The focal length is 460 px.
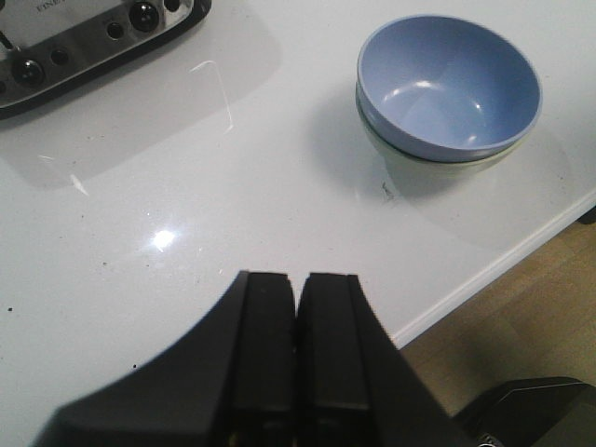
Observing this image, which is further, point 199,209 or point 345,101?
point 345,101

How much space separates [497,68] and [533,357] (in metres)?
0.873

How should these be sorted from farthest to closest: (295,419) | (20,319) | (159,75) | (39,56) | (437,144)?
(159,75) > (39,56) > (20,319) > (437,144) > (295,419)

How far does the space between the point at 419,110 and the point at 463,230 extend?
10.9 centimetres

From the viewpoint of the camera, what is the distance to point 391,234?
356 millimetres

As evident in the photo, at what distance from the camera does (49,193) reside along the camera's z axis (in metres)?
0.408

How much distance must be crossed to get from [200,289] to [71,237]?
0.125 m

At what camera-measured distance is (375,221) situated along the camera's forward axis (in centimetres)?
36.2

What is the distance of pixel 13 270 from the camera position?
37.5 cm

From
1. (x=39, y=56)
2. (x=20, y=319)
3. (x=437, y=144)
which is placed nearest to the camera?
(x=437, y=144)

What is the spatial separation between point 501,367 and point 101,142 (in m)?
0.960

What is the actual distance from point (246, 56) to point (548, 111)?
28.5cm

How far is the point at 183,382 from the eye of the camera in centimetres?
7.1

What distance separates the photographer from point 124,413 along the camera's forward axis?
63 millimetres

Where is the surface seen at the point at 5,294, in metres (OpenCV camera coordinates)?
(-0.233, 0.073, 0.365)

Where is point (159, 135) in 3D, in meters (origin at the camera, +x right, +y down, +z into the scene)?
(-0.129, -0.063, 0.426)

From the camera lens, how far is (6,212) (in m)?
0.402

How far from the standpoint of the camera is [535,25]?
1.455ft

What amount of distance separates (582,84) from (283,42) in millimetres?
279

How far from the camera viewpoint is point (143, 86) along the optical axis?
1.500ft

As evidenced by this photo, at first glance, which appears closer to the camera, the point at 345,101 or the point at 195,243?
the point at 195,243

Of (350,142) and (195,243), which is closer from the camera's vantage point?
(195,243)

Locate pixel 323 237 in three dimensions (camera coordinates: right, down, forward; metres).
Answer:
(0.020, 0.028, 0.360)
